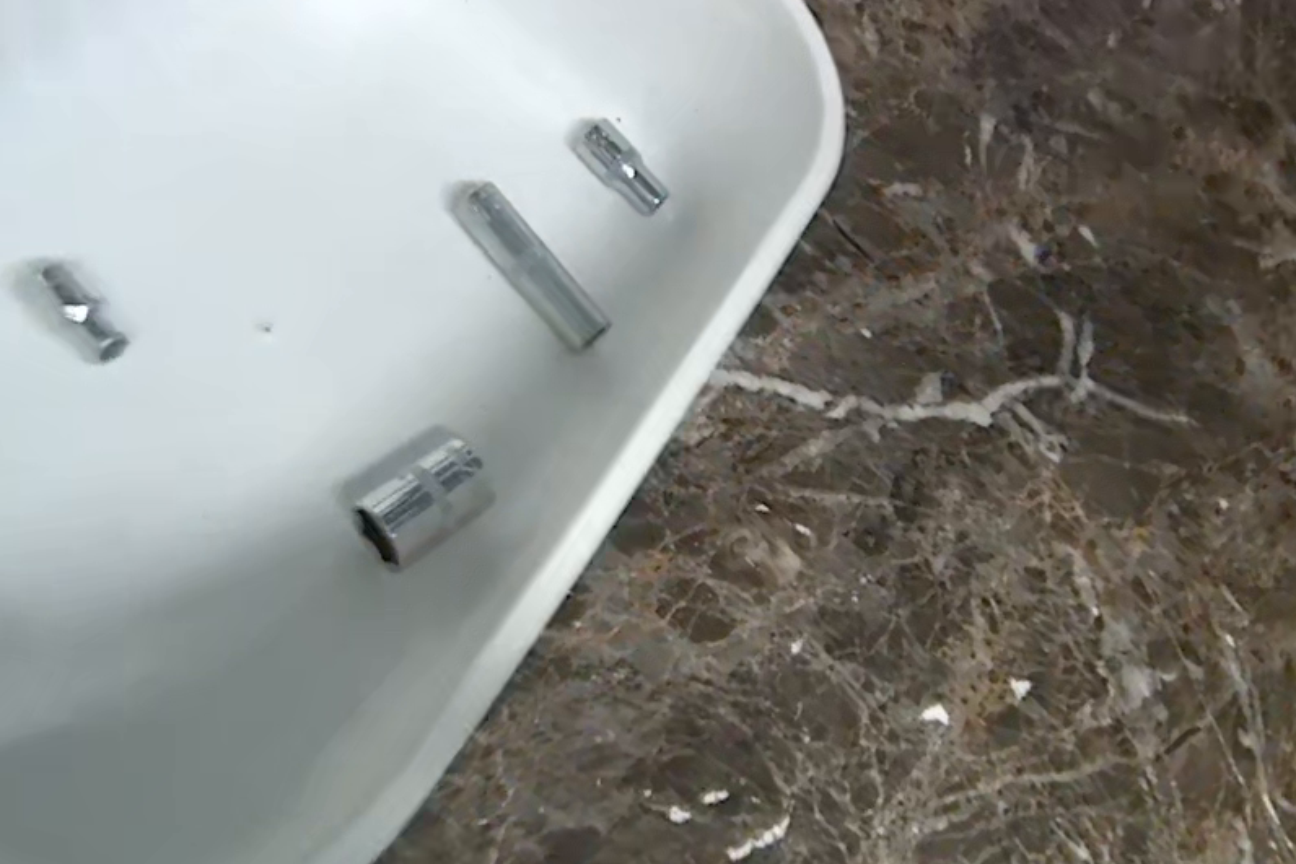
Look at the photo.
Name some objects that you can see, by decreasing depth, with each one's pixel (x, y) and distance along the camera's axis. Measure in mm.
silver metal socket: [489, 218]; 263 mm
silver metal socket: [433, 484]; 235 mm

